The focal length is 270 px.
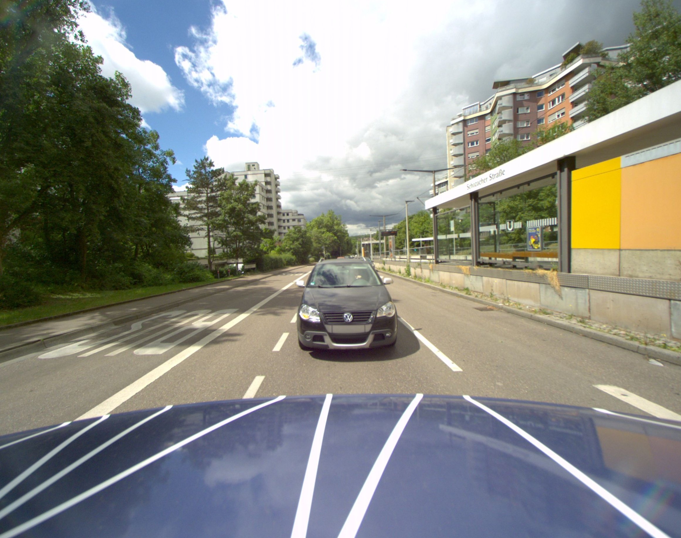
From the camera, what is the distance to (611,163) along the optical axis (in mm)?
5775

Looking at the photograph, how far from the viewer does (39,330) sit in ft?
20.6

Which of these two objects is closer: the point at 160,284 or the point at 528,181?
the point at 528,181

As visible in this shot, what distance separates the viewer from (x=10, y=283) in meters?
8.06

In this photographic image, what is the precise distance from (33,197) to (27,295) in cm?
323

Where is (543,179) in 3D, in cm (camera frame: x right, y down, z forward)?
(513, -229, 697)

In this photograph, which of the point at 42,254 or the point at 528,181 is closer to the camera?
the point at 528,181

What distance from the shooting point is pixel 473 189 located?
8886mm

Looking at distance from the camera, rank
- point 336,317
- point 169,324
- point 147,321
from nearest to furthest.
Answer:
point 336,317 → point 169,324 → point 147,321

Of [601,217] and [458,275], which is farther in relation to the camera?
[458,275]

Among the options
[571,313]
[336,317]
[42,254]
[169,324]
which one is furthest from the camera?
[42,254]

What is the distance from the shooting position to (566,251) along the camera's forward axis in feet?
19.0

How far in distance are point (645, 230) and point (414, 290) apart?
8013mm

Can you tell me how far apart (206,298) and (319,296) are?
335 inches

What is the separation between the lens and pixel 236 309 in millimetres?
8948

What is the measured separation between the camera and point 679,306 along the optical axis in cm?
396

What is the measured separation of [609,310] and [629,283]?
561mm

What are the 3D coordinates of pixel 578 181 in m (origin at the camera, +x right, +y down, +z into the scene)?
(4.58, -1.70, 5.33)

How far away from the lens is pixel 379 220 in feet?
92.3

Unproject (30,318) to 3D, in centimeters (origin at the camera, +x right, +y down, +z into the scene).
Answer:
(-860, 137, 707)

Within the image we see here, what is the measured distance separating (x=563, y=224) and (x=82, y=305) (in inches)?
576

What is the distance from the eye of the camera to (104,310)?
27.5 feet

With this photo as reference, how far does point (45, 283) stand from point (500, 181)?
19.2 meters
